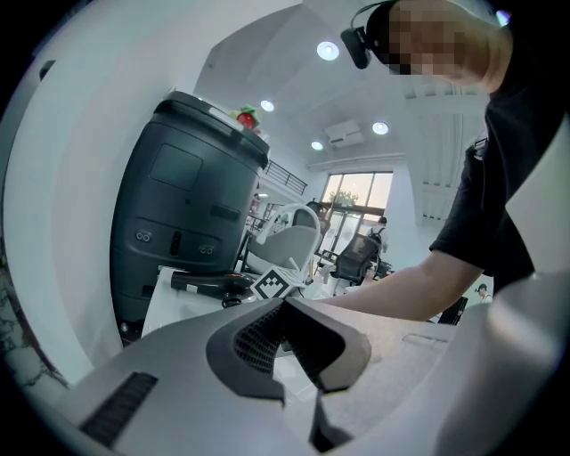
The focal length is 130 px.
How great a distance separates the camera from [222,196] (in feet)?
1.600

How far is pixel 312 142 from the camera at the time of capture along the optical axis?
18.245 ft

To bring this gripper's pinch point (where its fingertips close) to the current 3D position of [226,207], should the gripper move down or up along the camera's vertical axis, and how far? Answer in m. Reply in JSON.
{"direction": "up", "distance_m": 0.137}

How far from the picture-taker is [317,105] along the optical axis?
356.3 cm

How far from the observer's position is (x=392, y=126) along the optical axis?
3.126 metres

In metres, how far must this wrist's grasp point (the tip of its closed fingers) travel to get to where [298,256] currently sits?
0.543

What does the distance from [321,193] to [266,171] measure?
292.1 cm

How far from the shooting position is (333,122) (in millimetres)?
4091

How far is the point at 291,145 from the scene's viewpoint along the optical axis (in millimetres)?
5908

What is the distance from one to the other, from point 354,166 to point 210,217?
654.1 centimetres

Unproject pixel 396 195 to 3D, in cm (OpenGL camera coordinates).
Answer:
(390.3, 113.5, -384.2)

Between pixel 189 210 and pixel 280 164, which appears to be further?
pixel 280 164

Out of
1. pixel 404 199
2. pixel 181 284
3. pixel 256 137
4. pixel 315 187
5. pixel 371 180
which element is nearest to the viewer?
pixel 181 284

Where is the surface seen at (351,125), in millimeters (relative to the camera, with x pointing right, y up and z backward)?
(2366, 3665, -3819)

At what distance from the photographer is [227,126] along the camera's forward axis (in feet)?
1.279

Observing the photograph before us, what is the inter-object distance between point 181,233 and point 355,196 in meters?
6.227

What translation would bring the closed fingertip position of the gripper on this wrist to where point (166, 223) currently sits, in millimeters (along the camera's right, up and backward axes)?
(-414, 70, -264)

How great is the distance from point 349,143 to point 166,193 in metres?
6.273

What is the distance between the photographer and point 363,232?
4829mm

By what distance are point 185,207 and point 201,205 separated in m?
0.058

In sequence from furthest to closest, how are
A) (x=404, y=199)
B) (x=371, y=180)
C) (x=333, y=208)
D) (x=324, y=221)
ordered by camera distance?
(x=333, y=208)
(x=371, y=180)
(x=404, y=199)
(x=324, y=221)

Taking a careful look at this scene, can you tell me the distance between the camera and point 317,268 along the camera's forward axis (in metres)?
1.920

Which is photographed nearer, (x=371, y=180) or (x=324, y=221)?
(x=324, y=221)

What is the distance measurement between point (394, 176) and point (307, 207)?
18.267ft

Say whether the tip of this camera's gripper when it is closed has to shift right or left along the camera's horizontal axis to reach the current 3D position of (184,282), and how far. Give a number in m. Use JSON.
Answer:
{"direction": "left", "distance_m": 0.265}

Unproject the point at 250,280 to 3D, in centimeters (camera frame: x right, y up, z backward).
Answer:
(-10.3, -15.8, -38.6)

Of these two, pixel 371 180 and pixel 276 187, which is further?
pixel 276 187
